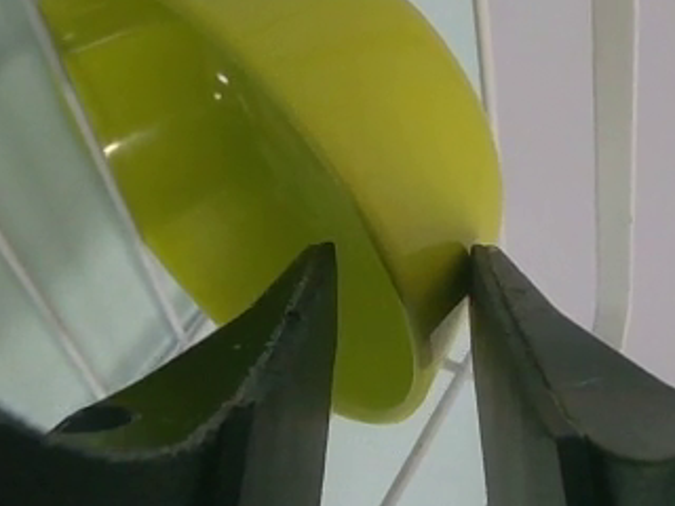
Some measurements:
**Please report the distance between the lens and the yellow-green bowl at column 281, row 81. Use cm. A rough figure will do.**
Roughly 12 centimetres

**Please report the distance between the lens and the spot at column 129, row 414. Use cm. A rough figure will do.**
Roughly 8 centimetres

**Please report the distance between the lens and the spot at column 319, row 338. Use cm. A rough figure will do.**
Roughly 12 centimetres

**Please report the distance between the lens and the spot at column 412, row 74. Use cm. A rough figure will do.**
Roughly 14 centimetres

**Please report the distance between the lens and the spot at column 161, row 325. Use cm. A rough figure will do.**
Roughly 25 centimetres

